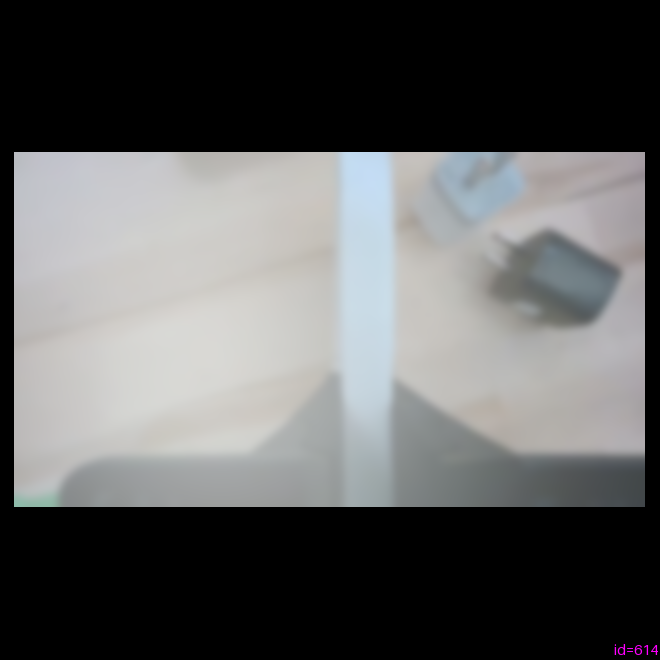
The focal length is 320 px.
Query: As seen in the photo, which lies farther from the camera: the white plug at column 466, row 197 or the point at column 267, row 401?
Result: The point at column 267, row 401
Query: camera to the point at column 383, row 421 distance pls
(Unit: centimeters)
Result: 8.3 cm
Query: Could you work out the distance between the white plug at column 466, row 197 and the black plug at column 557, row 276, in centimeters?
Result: 5.7 cm
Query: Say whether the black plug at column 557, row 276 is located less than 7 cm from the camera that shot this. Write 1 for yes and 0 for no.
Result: 0
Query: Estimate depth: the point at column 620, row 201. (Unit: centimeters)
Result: 18.1 cm
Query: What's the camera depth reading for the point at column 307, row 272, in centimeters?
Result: 17.3 cm
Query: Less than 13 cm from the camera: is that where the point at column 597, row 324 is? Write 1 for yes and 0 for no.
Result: 0
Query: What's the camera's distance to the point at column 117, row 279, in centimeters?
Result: 16.8 cm
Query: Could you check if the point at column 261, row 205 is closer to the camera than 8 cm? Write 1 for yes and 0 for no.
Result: 0
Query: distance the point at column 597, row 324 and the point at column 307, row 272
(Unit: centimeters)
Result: 16.7 cm
